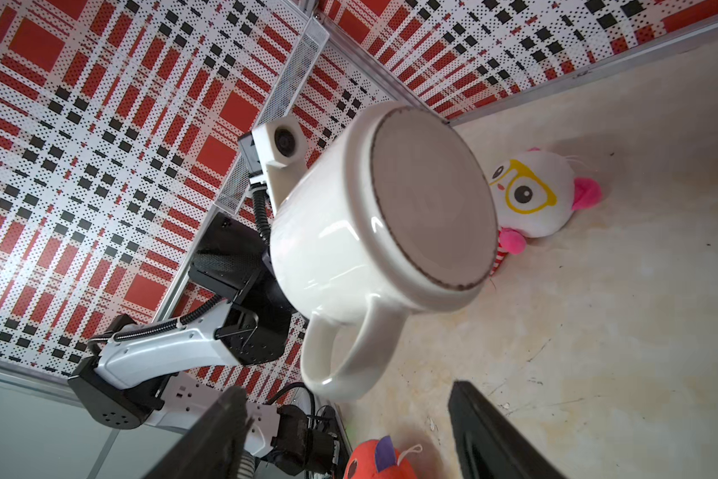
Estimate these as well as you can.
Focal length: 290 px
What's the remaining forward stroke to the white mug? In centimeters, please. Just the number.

1.8

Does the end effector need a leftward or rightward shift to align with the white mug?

right

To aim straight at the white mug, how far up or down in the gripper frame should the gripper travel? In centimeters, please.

up: 5.2

